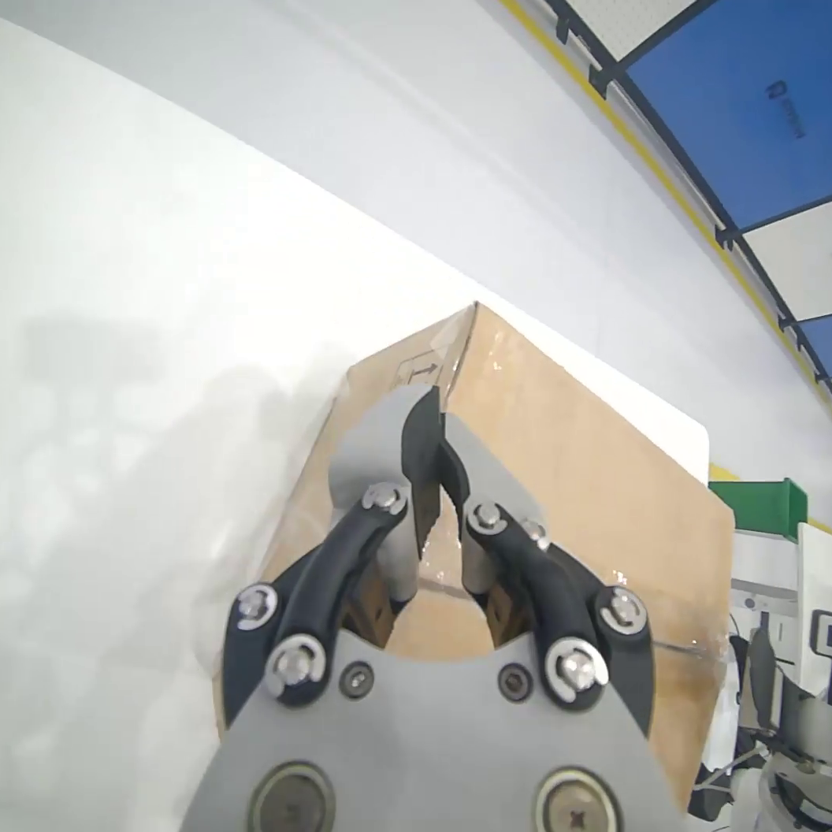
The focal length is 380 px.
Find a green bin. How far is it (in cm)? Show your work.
Location: (762, 507)
Opposite edges: (757, 482), (760, 532)
Apparent size = √((760 - 757)² + (532 - 482)²) = 50 px
Physical size ≈ 21.4 cm
Depth = focal length · physical size / apparent size = 380 · 21.4 / 50 = 162.6 cm
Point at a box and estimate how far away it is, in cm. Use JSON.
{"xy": [622, 507], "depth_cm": 22.1}
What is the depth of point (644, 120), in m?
2.03
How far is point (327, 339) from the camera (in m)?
0.30
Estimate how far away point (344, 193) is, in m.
1.01
